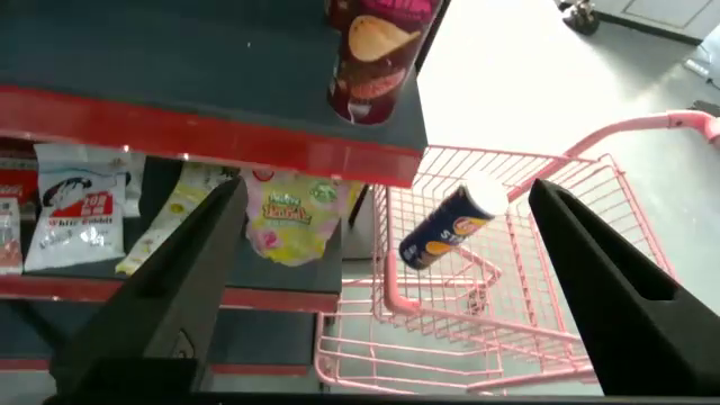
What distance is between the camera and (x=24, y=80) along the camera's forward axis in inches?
11.09

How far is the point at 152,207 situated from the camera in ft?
2.24

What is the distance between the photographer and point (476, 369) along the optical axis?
4.004 feet

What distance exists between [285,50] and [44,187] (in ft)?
1.70

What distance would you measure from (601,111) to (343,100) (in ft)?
8.80

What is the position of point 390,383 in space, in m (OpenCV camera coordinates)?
(0.092, 0.543, 1.121)

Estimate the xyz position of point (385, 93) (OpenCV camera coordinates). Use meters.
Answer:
(0.021, -0.093, 0.315)

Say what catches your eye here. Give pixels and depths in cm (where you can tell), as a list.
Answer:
- yellow-green packet (290, 214): 60.6 cm
- white packet (78, 214): 61.2 cm
- shelf (169, 56): 33.4 cm
- blue can (452, 225): 54.0 cm
- pink cart (540, 336)
- maroon can (369, 56): 29.0 cm

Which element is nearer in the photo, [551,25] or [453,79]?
[453,79]

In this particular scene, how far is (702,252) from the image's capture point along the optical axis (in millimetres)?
1968

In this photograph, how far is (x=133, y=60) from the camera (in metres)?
0.32

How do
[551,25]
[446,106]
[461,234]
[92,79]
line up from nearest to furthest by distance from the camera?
[92,79] < [461,234] < [446,106] < [551,25]

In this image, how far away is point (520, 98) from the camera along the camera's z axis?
2.29m

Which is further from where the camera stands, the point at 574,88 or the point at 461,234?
the point at 574,88

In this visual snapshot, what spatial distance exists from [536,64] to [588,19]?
911 millimetres

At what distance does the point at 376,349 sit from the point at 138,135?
1030 mm

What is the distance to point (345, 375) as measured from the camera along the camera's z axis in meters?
1.10

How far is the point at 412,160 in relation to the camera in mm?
352
